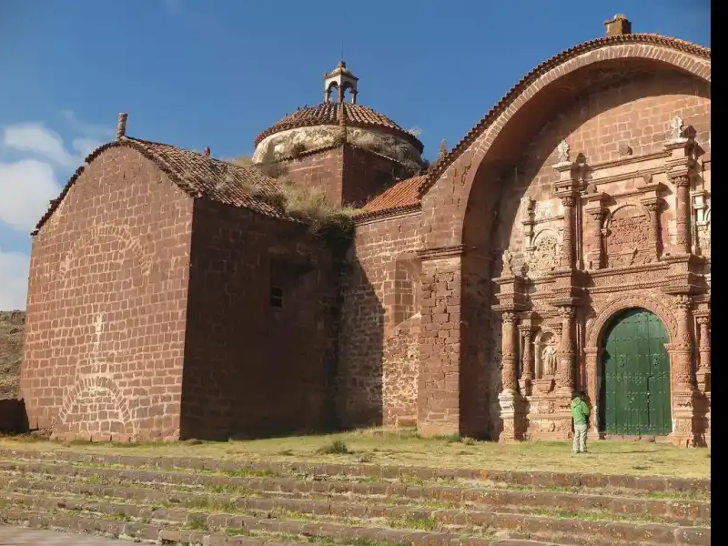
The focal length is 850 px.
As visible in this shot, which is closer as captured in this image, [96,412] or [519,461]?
[519,461]

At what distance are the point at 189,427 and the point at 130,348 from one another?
2608 millimetres

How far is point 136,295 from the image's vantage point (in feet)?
61.0

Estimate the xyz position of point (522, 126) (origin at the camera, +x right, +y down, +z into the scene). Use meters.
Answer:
(3.22, -2.99, 17.30)

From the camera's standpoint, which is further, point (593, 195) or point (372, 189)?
point (372, 189)

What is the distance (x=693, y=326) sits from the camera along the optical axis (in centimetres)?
1447

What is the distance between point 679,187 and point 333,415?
357 inches

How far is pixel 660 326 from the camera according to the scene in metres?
15.2

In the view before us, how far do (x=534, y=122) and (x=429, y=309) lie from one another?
4.39 metres

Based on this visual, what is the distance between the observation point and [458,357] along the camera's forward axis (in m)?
16.7

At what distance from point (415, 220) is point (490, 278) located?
2.34 metres

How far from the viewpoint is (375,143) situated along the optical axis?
24.6 m

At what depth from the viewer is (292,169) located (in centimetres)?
2353

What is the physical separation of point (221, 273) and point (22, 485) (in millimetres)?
6083

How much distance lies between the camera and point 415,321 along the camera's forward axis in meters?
18.7

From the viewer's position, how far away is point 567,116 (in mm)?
17197

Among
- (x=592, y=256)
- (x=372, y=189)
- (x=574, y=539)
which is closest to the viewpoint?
(x=574, y=539)

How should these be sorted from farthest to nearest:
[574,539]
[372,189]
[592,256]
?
[372,189]
[592,256]
[574,539]

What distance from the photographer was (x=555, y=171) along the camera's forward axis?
1714 cm

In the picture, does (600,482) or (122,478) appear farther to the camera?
(122,478)

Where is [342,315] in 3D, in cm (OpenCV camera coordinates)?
(-51, 100, 2003)

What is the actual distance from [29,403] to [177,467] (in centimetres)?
916

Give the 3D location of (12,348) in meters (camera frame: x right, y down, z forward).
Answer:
(-11.40, 2.46, 27.27)
